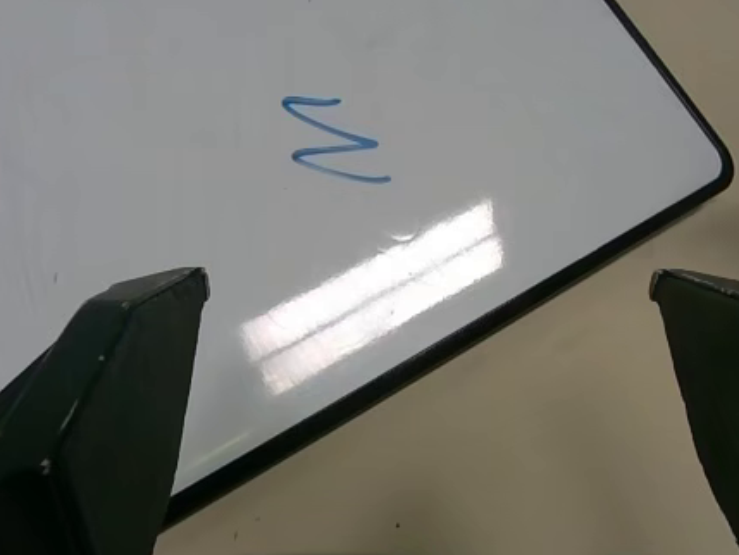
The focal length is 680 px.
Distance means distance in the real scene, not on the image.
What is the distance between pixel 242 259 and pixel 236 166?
0.087 ft

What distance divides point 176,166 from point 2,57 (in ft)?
0.173

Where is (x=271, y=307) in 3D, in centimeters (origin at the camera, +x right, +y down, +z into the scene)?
(-2.5, 0.7, 17.0)

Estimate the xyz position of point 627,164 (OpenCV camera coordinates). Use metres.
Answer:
(0.087, -0.038, 0.224)

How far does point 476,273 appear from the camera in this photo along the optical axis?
19.2 cm

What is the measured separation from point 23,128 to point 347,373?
0.334 feet

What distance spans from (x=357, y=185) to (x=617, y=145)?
9.7 cm

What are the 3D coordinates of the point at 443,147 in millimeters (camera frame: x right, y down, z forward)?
(22, -40, 203)

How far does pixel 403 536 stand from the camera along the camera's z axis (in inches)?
6.37

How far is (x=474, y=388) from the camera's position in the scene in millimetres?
189

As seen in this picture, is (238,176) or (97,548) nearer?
(97,548)

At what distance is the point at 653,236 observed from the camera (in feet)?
0.750

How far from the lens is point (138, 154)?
0.172 m

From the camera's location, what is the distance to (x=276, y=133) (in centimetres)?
18.7

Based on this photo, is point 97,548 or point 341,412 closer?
point 97,548

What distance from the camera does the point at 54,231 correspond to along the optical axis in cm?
16.0

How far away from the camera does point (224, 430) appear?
15.8cm

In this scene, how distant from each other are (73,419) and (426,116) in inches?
6.33

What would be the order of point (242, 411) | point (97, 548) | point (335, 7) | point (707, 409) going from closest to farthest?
point (97, 548) → point (707, 409) → point (242, 411) → point (335, 7)

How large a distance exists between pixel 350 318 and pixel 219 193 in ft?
0.154

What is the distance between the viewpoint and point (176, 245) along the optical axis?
16.8cm

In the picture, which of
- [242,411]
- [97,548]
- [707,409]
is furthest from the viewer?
[242,411]

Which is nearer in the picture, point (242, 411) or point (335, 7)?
point (242, 411)
